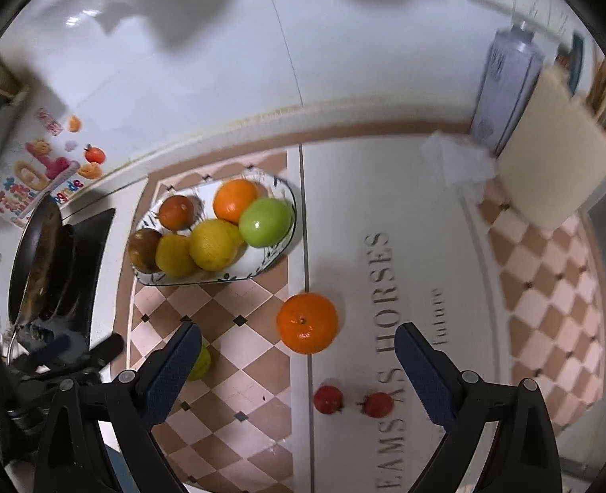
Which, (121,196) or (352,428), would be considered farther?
(121,196)

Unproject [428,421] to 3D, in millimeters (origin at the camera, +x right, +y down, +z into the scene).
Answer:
(141, 190, 194)

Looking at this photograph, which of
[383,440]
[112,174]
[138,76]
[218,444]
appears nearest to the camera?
[383,440]

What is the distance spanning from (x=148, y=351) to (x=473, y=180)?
0.54m

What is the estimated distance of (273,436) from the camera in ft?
0.71

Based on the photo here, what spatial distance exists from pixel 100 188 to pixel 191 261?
427mm

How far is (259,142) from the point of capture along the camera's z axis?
0.40 meters

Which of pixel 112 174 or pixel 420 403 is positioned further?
pixel 112 174

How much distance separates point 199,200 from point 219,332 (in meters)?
0.20

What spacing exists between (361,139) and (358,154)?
0.04 metres

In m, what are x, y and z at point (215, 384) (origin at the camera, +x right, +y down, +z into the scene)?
(-0.106, 0.168, 0.253)

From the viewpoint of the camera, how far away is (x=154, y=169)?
43.0 centimetres

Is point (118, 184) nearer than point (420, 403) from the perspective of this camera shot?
No

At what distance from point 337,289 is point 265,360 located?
0.12 metres

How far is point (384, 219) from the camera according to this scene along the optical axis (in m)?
0.30

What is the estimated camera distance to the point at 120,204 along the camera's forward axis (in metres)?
0.43

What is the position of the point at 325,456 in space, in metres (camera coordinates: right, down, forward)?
(0.027, 0.232, 0.198)

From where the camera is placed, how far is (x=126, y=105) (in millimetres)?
287

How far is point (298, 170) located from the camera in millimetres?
359

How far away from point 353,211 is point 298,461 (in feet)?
1.04

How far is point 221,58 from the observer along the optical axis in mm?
258

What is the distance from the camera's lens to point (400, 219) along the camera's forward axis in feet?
0.97

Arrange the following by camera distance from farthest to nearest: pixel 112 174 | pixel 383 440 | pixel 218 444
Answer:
1. pixel 112 174
2. pixel 218 444
3. pixel 383 440
